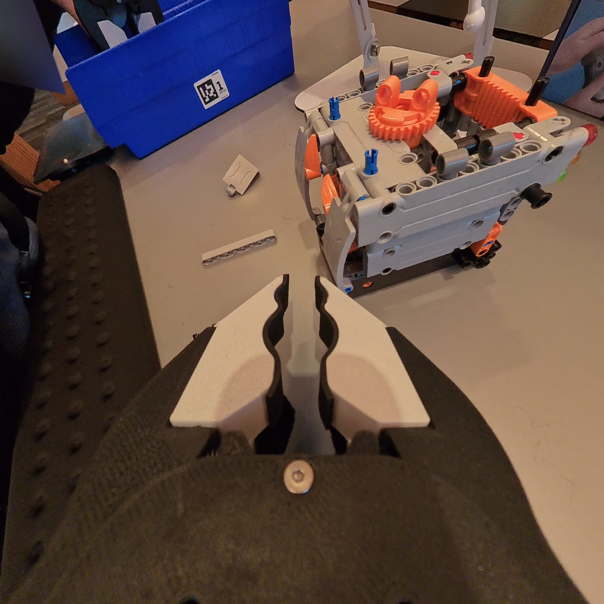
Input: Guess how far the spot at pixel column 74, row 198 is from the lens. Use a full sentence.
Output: The range from the camera to the spot at pixel column 74, row 198 is 11.8 inches.
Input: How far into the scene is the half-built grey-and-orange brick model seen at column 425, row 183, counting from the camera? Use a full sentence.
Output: In camera coordinates, the half-built grey-and-orange brick model seen at column 425, row 183 has a depth of 3.9 inches.
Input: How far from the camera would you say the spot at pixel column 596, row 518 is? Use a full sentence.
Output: The range from the camera to the spot at pixel column 596, row 518 is 4.4 inches.
